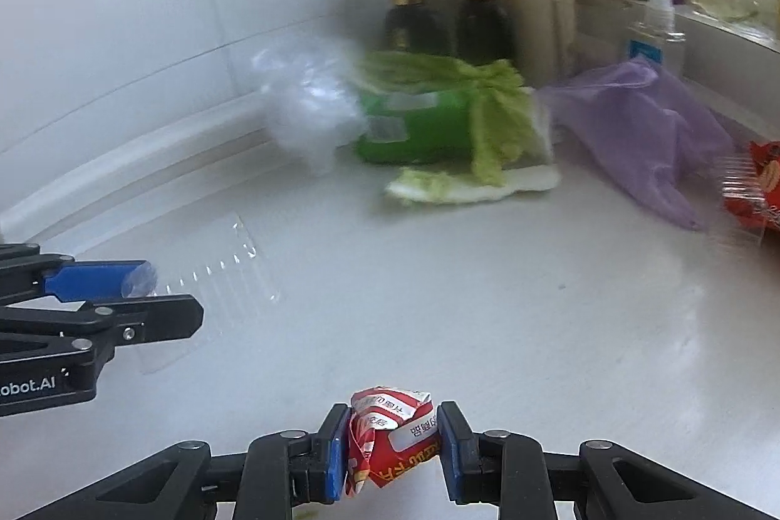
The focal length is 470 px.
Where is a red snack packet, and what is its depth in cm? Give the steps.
Pixel: (393, 435)
Edges: (392, 479), (395, 389)
Size in pixels = √((395 − 392)² + (479 − 389)²) = 90 px
Physical size ≈ 2.3 cm
Depth = focal length × physical size / size in pixels = 470 × 2.3 / 90 = 12.0 cm
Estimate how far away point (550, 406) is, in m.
0.18
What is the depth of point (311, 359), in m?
0.21
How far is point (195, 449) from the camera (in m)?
0.08
